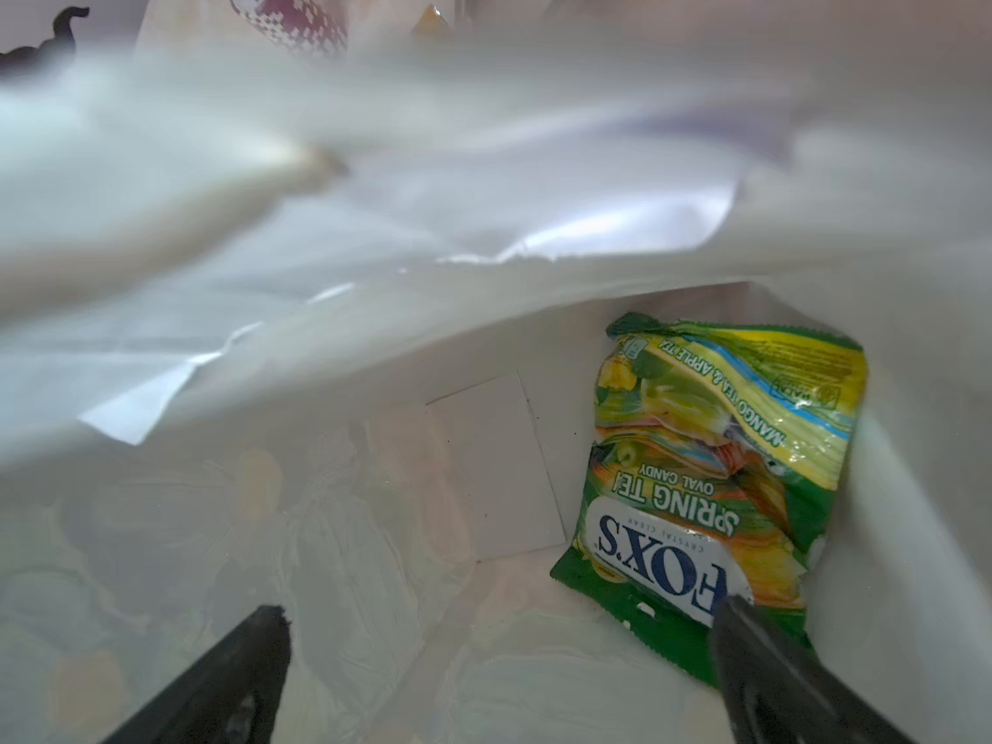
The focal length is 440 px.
<question>What is the depth gap between the gripper fingertips and the green-yellow snack pouch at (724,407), along the approach direction only? (in cm) Return JSON.</question>
<answer>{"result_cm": 9.6}</answer>
<question>Whether the green-yellow snack pouch is to the gripper's right. Return JSON.</question>
<answer>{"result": true}</answer>
